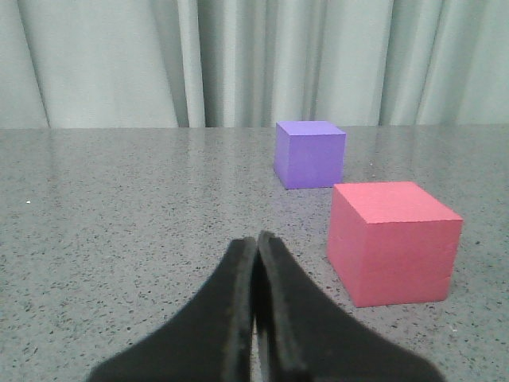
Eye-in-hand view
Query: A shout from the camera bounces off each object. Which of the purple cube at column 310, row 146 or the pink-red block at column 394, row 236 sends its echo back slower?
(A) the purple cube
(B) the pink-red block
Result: A
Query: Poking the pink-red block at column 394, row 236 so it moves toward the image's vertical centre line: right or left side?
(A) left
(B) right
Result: B
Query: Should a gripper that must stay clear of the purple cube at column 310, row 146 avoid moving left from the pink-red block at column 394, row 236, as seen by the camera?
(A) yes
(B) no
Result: A
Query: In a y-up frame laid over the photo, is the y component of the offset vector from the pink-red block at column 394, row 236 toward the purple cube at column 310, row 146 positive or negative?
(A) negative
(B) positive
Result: B
